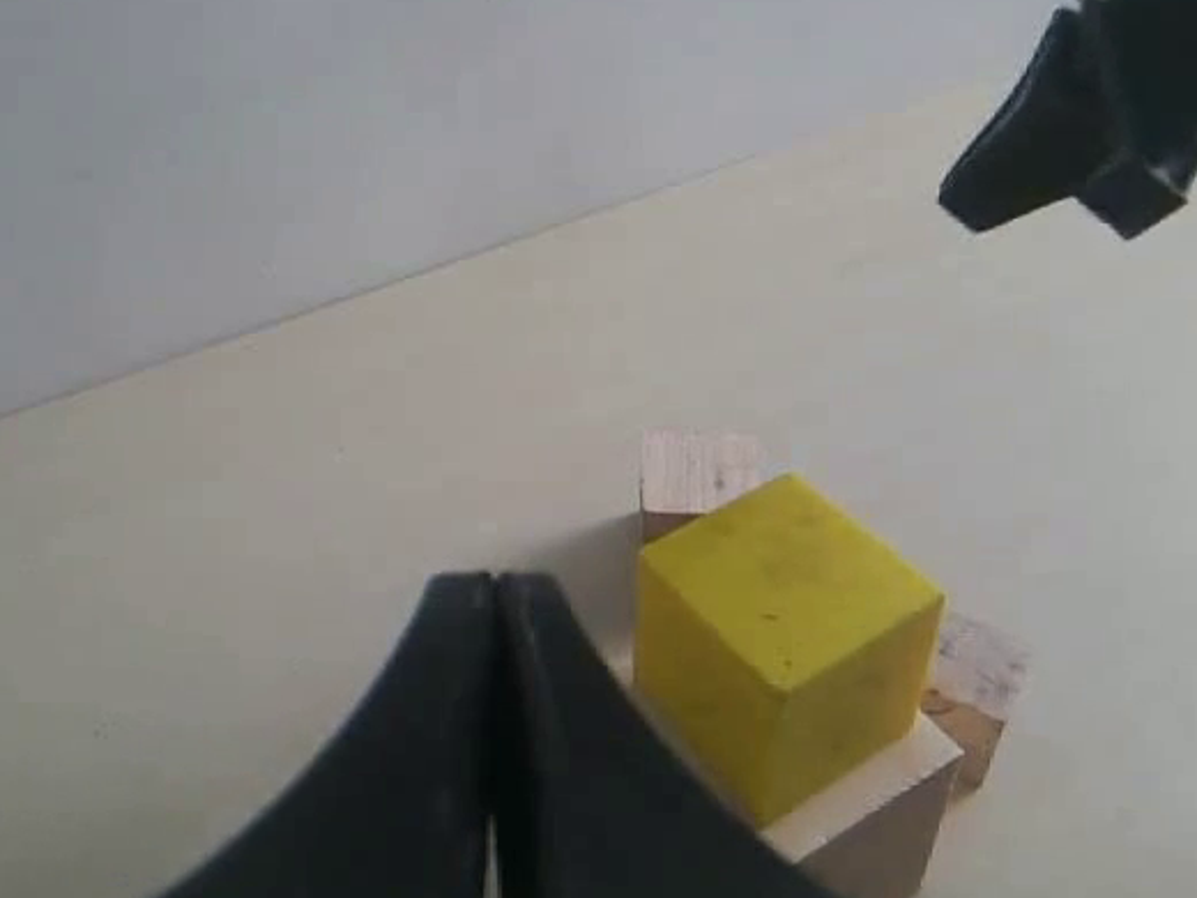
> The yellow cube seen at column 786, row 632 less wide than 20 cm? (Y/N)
Y.
